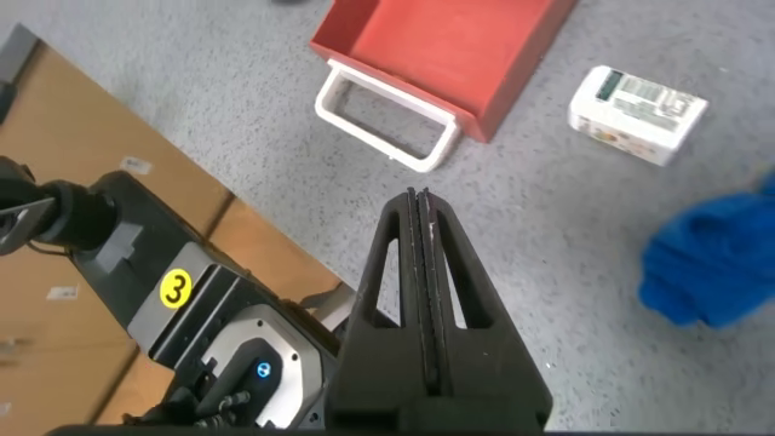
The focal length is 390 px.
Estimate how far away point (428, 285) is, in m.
0.087
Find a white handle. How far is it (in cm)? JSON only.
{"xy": [343, 73], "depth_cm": 39.4}
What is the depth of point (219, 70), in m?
0.513
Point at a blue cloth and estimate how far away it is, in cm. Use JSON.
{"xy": [709, 256], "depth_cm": 23.9}
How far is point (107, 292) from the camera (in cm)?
53.1
